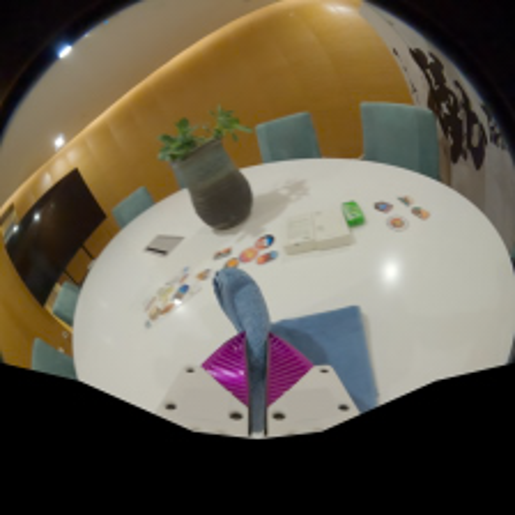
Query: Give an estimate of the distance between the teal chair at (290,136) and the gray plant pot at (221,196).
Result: Approximately 102 cm
